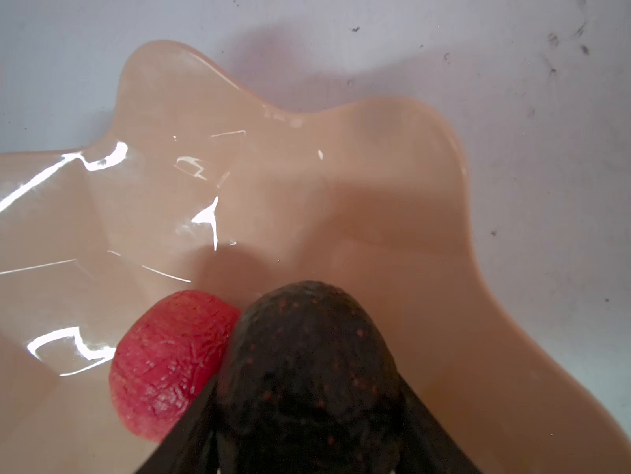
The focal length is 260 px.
Q1. To place a caption next to the red-pink fruit at (166, 365) outside the gap between the red-pink fruit at (166, 365) and the gripper, should it sit to the right or left of the red-pink fruit at (166, 365)?
A1. left

Q2. If I slice the image with a vertical cut through the gripper, which piece, right or left, would contain the red-pink fruit at (166, 365)?
A2. left

